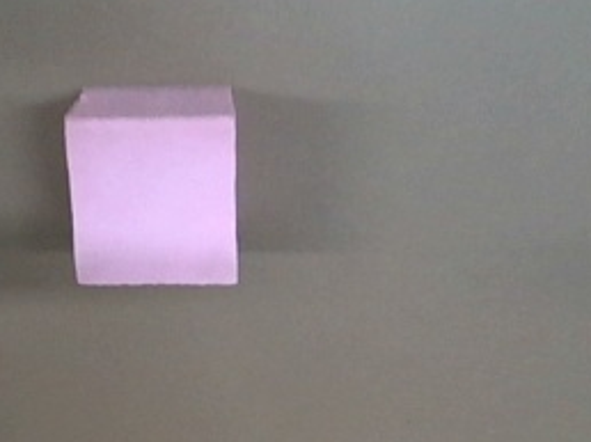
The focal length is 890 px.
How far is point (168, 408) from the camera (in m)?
0.418
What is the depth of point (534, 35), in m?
0.347
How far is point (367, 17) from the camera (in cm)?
34.9
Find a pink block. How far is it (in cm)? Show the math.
Location: (152, 150)
Edges: (73, 188), (235, 185)
Apparent size = √((235 − 73)² + (188 − 185)²) = 162 px
Real size ≈ 5.8 cm
Distance = focal length × real size / apparent size = 890 × 5.8 / 162 = 31.9 cm
